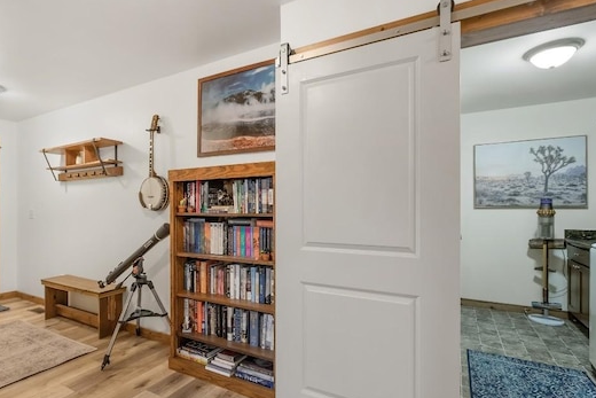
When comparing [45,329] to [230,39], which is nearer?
[230,39]

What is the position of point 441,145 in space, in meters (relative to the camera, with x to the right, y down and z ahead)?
(0.64, -0.24, 1.48)

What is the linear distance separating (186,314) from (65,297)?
7.02ft

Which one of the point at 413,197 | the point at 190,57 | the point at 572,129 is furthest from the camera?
the point at 572,129

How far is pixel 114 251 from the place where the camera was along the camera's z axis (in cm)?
314

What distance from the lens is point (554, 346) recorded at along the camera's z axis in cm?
297

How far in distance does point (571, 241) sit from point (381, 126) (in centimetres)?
331

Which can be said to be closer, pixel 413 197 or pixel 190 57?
pixel 413 197

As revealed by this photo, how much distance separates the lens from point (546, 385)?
7.53 feet

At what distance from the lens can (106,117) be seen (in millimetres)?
3272

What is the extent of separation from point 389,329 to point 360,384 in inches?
13.3

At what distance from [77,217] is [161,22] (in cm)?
260

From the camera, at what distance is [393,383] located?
1549 mm

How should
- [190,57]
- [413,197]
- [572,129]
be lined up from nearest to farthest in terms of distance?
[413,197] < [190,57] < [572,129]

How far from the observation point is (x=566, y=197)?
3.80 meters

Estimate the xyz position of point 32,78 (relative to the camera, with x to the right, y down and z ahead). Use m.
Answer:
(-2.51, -1.13, 2.79)

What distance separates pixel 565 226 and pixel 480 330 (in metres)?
1.62

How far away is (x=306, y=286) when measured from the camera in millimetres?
1761

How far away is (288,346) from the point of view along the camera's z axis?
1.80 metres

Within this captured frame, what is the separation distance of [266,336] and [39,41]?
2.67 meters

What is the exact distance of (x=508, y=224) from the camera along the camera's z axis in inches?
160

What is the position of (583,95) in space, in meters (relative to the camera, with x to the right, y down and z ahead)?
(3.01, -1.09, 3.67)

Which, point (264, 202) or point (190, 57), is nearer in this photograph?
point (264, 202)
